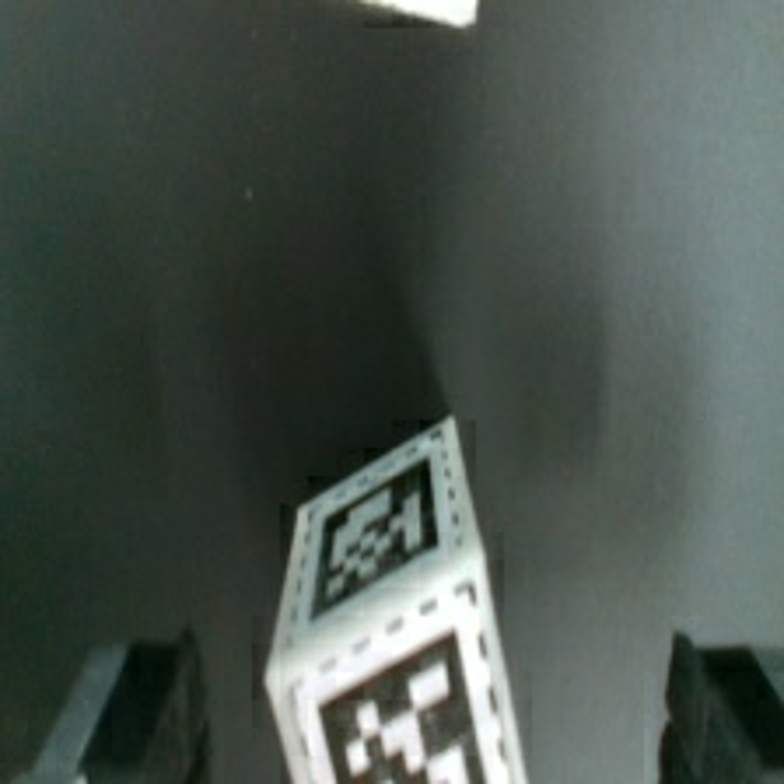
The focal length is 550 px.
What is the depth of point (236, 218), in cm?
9.3
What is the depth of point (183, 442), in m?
0.100
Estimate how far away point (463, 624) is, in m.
0.073
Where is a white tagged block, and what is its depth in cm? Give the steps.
Pixel: (386, 666)
Edges: (273, 642), (493, 600)
Span in the image = √((493 - 273)² + (642 - 600)²) = 224 px
True span ≈ 3.1 cm
Distance from the camera = focal length × true span / span in the image = 550 × 3.1 / 224 = 7.6 cm
